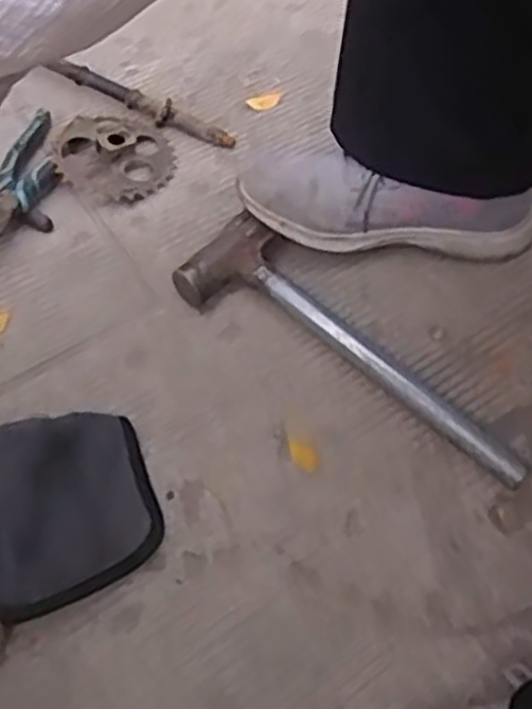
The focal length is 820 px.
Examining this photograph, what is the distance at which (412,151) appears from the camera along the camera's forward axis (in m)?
0.729

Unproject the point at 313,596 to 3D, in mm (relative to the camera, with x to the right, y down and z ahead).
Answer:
(30, 145, 548)

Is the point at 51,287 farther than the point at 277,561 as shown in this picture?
Yes

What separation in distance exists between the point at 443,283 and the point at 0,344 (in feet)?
1.166

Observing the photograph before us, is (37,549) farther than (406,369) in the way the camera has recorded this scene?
No

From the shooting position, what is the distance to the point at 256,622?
0.542m

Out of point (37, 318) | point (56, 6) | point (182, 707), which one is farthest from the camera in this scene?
point (37, 318)

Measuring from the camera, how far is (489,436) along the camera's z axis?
1.926 feet

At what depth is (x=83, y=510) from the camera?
54.2 centimetres

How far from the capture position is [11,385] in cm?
63.2

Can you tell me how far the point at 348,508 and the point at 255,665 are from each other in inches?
4.34

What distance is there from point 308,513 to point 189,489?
0.270 ft

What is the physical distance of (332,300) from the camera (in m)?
0.660

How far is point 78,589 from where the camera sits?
0.530 metres

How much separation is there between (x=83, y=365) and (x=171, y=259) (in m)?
0.118

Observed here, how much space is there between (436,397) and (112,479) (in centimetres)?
22.6

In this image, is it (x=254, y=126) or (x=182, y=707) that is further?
(x=254, y=126)

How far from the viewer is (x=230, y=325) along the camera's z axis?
2.134 feet

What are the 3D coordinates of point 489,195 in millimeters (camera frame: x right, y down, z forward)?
(174, -124, 626)

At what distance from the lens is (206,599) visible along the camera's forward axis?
54.8 cm

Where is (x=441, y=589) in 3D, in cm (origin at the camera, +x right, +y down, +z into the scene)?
(10.9, 14.0, 54.3)

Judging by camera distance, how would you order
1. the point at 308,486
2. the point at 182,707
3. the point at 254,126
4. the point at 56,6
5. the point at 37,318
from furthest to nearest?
the point at 254,126, the point at 37,318, the point at 308,486, the point at 182,707, the point at 56,6

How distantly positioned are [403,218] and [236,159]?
191mm
